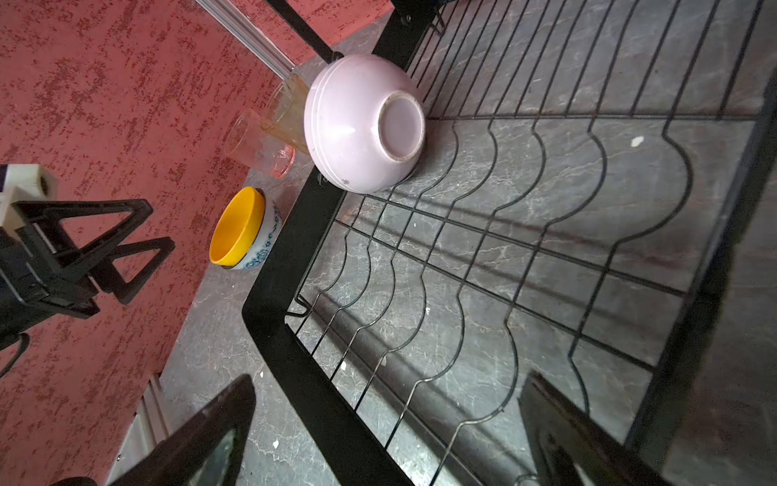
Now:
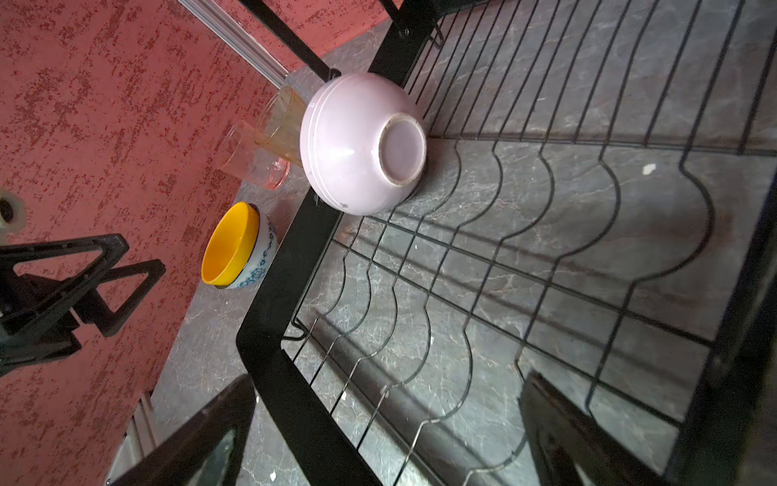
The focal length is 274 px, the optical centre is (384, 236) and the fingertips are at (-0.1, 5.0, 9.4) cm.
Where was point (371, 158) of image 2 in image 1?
[371, 135]
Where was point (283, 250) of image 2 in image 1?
[287, 226]
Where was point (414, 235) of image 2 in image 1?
[412, 211]
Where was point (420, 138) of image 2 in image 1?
[419, 116]
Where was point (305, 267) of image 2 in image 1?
[308, 245]
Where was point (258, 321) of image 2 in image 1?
[264, 294]
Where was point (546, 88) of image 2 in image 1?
[541, 69]
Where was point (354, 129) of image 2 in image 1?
[355, 107]
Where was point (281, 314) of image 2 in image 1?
[285, 291]
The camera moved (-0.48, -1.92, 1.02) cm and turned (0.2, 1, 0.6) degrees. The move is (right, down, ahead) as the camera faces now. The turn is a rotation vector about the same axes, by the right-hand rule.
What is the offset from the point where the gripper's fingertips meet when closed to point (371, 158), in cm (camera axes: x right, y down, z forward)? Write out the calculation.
Same point in image 1: (371, 135)
Lens distortion: small
Corrected for the turn = (371, 135) rotated by (-0.2, -1, -0.6) degrees = (365, 136)
Disparity in y = 136 - 158 = -22 px
Pixels from centre = 136 - 236 = -100 px
Depth = (focal length · move down - pixels from centre · move ahead) / disparity = (274 · (-1.92) - (-100) · 1.02) / (-22) = (-526.08 - (-102)) / (-22) = -424.08 / (-22) = 19.3 cm
Right of the camera ≈ -0.9 cm
Down from the camera ≈ -5.1 cm
From the fingertips = (right, down, depth) - fingertips = (-0.9, -5.1, 19.3) - (-0.1, 5.0, 9.4) = (-0.8, -10.1, 9.9) cm
Between the fingers? no
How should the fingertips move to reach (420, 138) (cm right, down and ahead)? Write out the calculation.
Same point in image 1: (419, 116)
Lens distortion: small, but non-square pixels can throw off triangulation
Estimated depth ≈ 21.3 cm
Right of the camera ≈ 2.9 cm
Down from the camera ≈ -7.1 cm
From the fingertips = (right, down, depth) - fingertips = (2.9, -7.1, 21.3) - (-0.1, 5.0, 9.4) = (3.0, -12.1, 11.9) cm
Between the fingers? no
